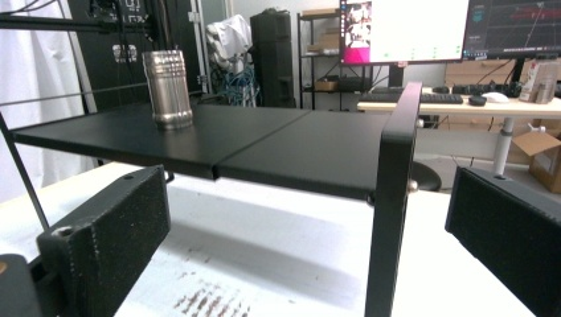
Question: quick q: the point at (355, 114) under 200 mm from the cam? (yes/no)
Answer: No.

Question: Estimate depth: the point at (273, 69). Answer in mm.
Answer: It's roughly 2433 mm from the lens.

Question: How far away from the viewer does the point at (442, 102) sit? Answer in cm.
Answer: That's 123.5 cm.

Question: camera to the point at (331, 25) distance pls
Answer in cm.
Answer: I'd estimate 307.9 cm.

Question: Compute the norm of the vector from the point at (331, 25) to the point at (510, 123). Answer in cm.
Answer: It comes to 217.4 cm.

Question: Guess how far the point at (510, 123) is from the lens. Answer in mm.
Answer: Its depth is about 1397 mm.

